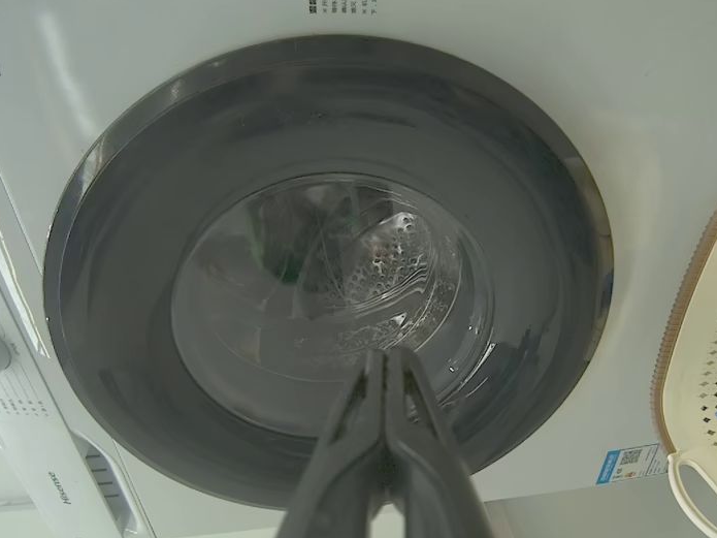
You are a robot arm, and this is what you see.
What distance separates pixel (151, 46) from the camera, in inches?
Close to 15.2 inches.
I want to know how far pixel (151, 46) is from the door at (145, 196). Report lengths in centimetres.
Looks like 10.3 centimetres.
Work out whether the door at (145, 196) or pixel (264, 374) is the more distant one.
Pixel (264, 374), I'd say.
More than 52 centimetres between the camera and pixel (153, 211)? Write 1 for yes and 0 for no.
0
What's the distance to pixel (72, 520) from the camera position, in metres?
Looks like 0.545 metres.
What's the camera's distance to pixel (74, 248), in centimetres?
38.8 centimetres or so.
